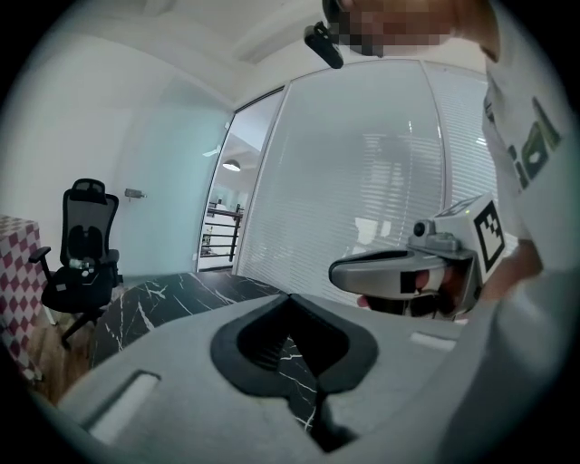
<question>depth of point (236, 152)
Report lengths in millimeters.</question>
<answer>Its depth is about 2533 millimeters.</answer>
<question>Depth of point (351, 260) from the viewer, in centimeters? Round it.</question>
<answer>I'd say 14 centimeters.</answer>
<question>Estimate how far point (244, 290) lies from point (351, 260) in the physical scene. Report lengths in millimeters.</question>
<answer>Close to 621 millimeters.</answer>
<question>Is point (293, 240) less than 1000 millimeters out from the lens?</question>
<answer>Yes</answer>
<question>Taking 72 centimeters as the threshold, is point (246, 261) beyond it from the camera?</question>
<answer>Yes</answer>
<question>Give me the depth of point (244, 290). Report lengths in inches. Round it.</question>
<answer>Its depth is about 24 inches.</answer>
